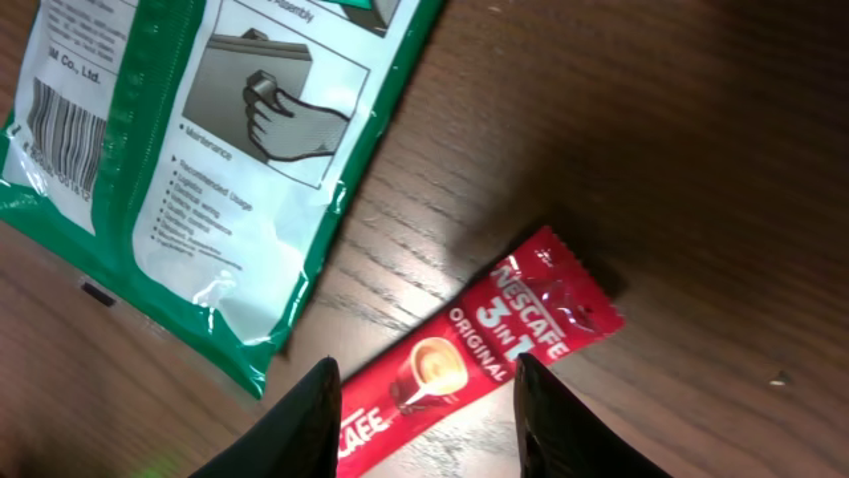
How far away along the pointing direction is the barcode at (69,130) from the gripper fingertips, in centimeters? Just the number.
7.7
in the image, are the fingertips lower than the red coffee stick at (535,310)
yes
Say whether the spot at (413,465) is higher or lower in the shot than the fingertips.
lower
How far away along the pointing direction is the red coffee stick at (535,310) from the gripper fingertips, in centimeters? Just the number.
2.9
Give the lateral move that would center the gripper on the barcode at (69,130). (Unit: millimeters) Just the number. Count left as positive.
122
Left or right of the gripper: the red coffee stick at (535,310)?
right
